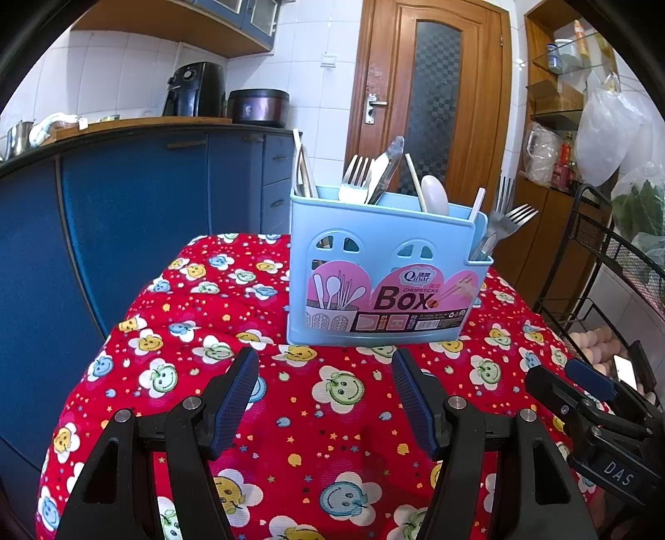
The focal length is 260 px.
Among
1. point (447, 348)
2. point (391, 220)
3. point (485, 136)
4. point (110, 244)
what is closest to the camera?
point (391, 220)

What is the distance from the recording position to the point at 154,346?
0.197m

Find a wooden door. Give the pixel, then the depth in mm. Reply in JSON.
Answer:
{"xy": [436, 95], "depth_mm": 979}

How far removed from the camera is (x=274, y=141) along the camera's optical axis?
1.020 meters

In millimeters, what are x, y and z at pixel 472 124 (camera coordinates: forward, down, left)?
(1003, -847, -770)

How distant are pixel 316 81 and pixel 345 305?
4.618 feet

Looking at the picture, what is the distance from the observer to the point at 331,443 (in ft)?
0.493

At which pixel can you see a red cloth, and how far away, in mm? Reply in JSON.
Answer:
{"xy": [315, 415], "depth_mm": 169}

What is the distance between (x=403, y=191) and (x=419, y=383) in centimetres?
138.2

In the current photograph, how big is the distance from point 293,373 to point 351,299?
75 mm

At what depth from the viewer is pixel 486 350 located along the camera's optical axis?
22.3 cm

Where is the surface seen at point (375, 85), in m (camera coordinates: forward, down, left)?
(1.020, -1.034, -0.248)

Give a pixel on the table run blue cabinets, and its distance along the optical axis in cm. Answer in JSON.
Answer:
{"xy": [138, 199], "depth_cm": 42.9}

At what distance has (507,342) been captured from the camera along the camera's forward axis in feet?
0.766

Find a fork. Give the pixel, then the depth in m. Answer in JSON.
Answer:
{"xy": [354, 179], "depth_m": 0.213}

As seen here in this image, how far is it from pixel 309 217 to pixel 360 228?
37 mm

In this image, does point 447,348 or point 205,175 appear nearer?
point 447,348

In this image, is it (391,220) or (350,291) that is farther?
(350,291)

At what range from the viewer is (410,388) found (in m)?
0.089

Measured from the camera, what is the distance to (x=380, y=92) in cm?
103.9

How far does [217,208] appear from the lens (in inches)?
29.98

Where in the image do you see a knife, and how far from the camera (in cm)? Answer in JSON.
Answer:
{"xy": [389, 166], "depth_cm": 20.5}

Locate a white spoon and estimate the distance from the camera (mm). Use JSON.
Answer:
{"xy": [436, 192], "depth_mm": 222}
